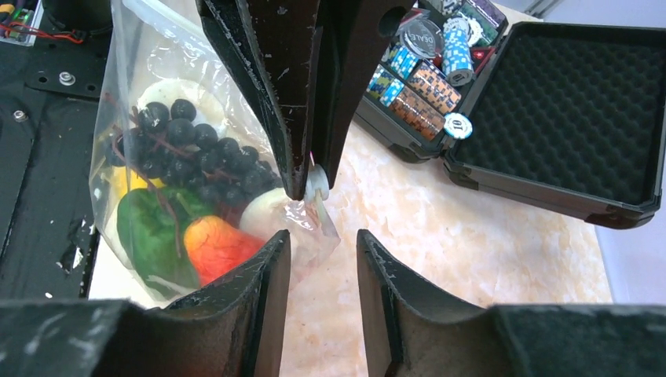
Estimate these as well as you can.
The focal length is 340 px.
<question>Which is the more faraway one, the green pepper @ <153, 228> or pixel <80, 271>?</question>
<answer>pixel <80, 271></answer>
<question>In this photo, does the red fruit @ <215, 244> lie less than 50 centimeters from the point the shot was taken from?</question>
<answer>Yes</answer>
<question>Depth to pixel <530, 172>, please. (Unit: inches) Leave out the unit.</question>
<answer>16</answer>
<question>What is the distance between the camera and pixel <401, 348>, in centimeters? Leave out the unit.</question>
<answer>6</answer>
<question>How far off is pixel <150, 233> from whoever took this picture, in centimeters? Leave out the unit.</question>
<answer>23</answer>
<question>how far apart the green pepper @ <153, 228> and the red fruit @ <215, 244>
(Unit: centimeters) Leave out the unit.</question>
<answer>5</answer>
